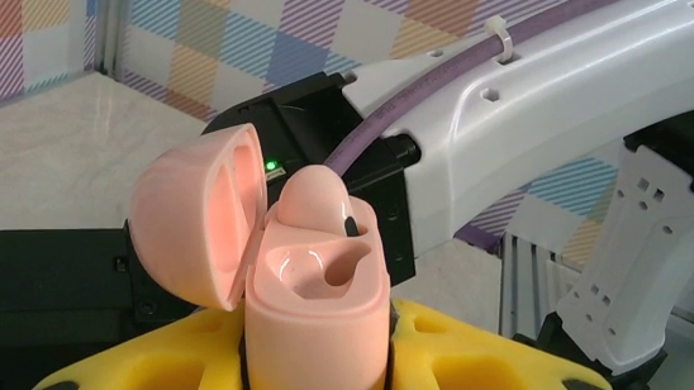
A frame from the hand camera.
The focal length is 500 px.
From the wrist cam's point of view, where is the pink charging case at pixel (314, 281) relative to the gripper's aim, horizontally and vertically? Use a full sentence.

Relative to where the gripper currently aims, the pink charging case lies 0.1cm to the left and 1.9cm up.

State the distance between the gripper fingertips and the lid. Use a full sentence.

The gap between the jaw tips and the lid is about 4.3cm.

